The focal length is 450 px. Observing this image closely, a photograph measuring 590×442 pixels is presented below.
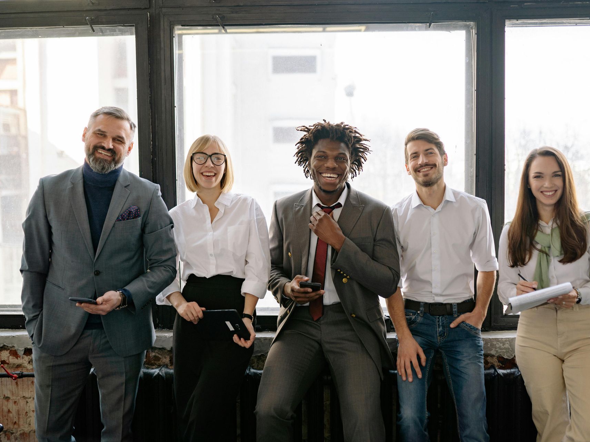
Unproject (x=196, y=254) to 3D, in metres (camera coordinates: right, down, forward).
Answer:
(-0.56, 0.19, 2.52)

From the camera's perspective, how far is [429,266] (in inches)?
103

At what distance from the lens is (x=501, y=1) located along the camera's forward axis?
2.99 meters

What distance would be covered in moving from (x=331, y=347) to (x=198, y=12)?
2355 millimetres

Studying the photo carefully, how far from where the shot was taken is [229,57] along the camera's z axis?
314 centimetres

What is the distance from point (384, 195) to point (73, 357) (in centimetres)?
215

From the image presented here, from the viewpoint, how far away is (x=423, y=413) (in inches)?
94.6

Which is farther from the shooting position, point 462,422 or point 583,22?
point 583,22

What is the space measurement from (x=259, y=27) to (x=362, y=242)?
1694 millimetres

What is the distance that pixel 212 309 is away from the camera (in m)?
2.44

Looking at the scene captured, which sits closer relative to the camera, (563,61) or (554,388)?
(554,388)

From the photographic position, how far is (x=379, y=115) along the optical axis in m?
3.10

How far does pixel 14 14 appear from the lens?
10.2 ft

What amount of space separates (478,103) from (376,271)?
148 centimetres

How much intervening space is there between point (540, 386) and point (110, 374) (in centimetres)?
228

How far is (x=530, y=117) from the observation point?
3.06 meters

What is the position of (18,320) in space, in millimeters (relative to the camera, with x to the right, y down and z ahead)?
(-1964, 709, 3201)

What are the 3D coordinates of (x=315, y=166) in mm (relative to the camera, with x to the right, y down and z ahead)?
(117, -314, 2566)

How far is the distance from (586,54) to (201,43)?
8.69 feet

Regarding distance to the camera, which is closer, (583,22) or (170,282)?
(170,282)

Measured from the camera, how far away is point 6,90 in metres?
3.21
